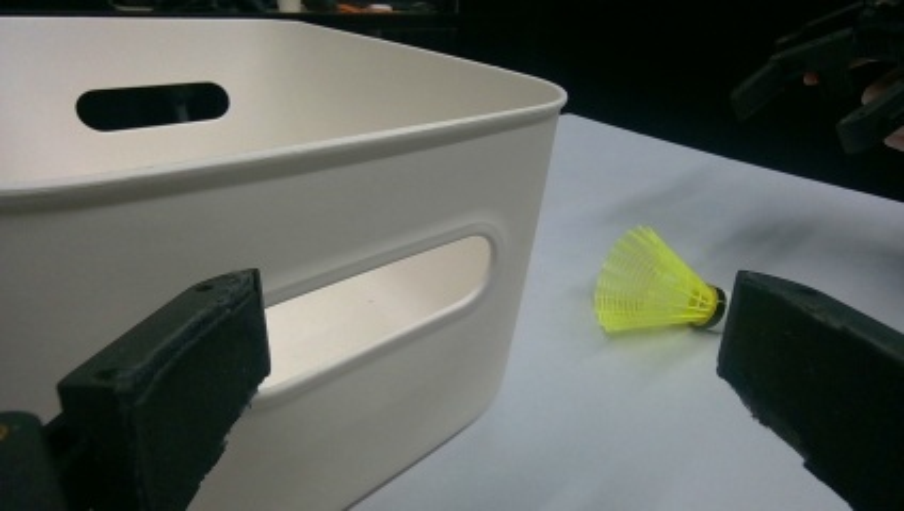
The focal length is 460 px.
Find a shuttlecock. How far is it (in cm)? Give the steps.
Pixel: (653, 286)
Edges: (622, 333), (684, 262)
Size in pixels = √((684 − 622)² + (333 − 262)²) = 94 px
Physical size ≈ 5.6 cm
Depth = focal length × physical size / size in pixels = 460 × 5.6 / 94 = 27.4 cm
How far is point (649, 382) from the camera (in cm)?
25.0
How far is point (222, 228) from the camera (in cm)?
9.5
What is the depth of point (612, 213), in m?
0.428
